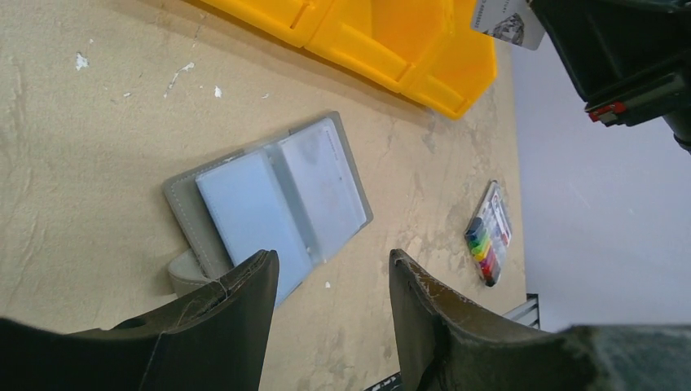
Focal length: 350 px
the pale VIP credit card side relative to gripper (left/right): right
forward gap from fingertips along the approach axis to the pale VIP credit card: 180 millimeters
